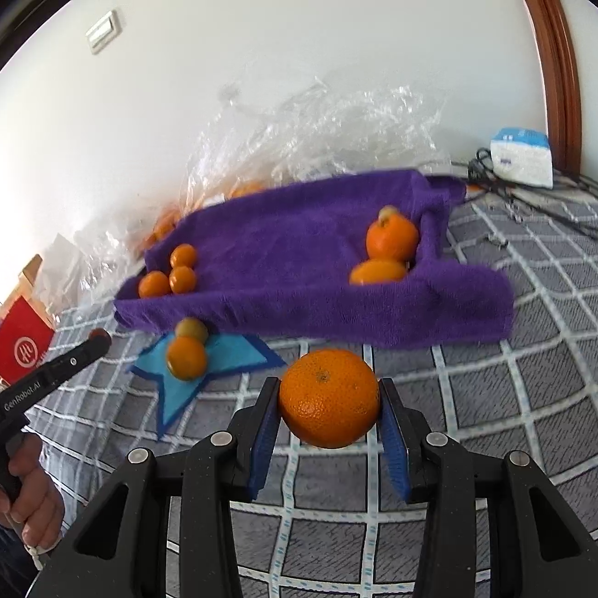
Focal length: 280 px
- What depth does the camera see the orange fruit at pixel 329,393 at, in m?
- 0.098 m
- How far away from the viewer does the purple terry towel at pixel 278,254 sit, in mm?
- 282 mm
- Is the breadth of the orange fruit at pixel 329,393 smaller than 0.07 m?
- yes
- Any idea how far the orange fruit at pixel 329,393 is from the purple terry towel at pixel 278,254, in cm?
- 21.0 cm
